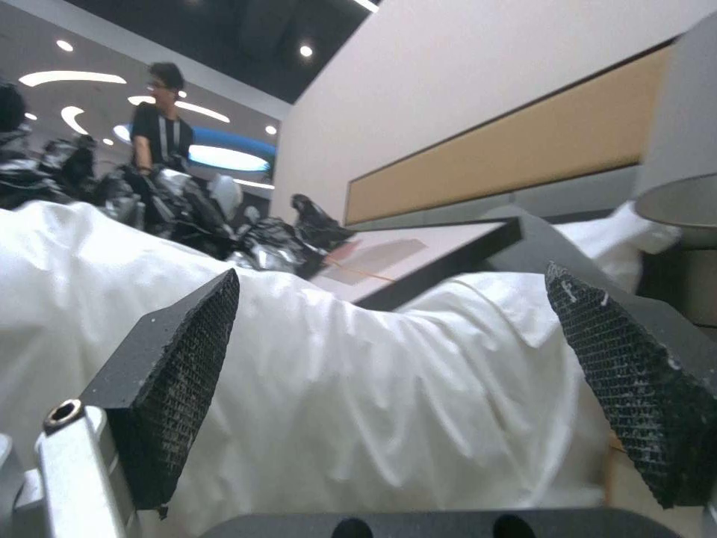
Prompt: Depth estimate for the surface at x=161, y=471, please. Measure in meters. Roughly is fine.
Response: 0.08

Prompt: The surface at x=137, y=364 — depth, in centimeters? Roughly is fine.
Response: 8

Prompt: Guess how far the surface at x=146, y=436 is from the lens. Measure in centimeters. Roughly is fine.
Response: 7

